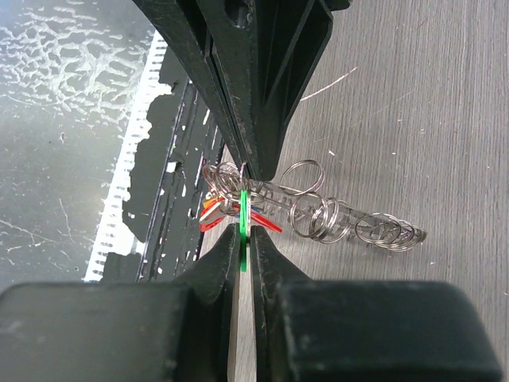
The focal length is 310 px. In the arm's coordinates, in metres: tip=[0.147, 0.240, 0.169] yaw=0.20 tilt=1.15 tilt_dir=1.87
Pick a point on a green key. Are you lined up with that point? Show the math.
Green key: at (242, 224)
Spot straight below the gripper: (283, 256)
Error right in the image ≈ 0.003 m
Error up in the image ≈ 0.000 m
Image right, in the arm's axes = (cos(yaw), sin(yaw)) = (cos(0.20), sin(0.20)) = (0.980, 0.199)
Image up, in the arm's axes = (-sin(yaw), cos(yaw)) = (-0.199, 0.980)
Move = error right × image right + error up × image up = 0.003 × (0.980, 0.199) + 0.000 × (-0.199, 0.980) = (0.003, 0.001) m
Goal = tip + move = (0.147, 0.240) + (0.003, 0.001) = (0.150, 0.241) m
Length of the move = √(0.003² + 0.001²) = 0.003 m
Lined up (within 0.02 m)? 0.003 < 0.02, so yes
